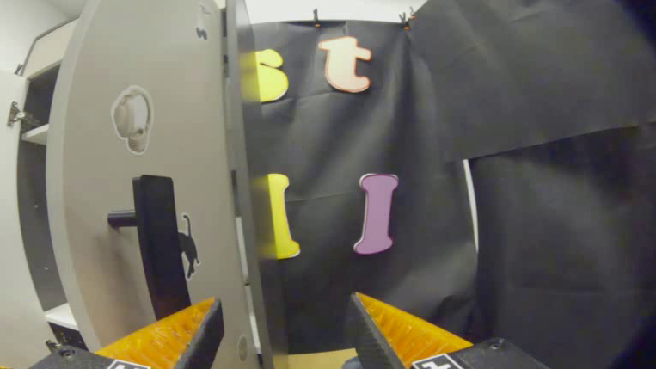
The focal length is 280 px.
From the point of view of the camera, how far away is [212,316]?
0.120m

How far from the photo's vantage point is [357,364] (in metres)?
0.427

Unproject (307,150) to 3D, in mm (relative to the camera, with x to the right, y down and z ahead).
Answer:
(-66, -128, 892)

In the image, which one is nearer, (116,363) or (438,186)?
(116,363)

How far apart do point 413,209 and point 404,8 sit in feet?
3.420

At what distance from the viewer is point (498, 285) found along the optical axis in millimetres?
726

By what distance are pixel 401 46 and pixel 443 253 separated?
89.8cm

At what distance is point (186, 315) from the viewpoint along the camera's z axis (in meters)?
0.112

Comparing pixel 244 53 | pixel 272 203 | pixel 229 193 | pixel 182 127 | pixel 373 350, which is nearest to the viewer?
pixel 373 350

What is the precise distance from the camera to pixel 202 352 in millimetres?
90

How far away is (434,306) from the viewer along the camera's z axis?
90.9cm

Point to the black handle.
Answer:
(159,245)

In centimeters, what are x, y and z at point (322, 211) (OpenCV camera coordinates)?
(-1.6, 9.9, 89.3)

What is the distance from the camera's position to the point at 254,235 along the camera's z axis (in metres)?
0.331

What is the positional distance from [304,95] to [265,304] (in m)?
0.785

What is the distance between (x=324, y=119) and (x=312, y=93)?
0.389 ft

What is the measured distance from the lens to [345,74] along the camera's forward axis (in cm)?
92.2

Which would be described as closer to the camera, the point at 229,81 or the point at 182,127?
the point at 182,127
